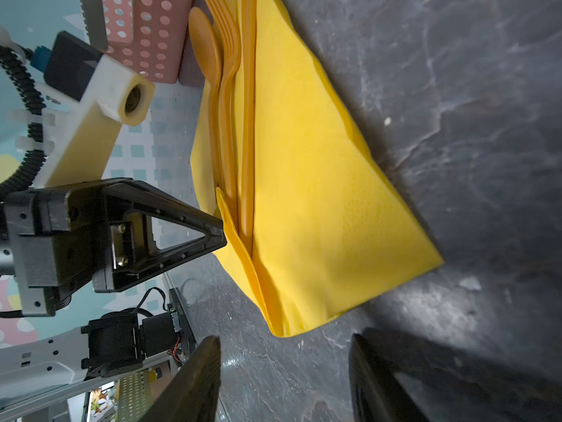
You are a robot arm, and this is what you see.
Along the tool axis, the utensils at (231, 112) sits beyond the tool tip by 12 cm.
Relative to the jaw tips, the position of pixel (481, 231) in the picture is higher.
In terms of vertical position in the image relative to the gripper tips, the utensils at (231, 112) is further up.
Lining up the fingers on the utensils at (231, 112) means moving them 3 cm left and 7 cm up.
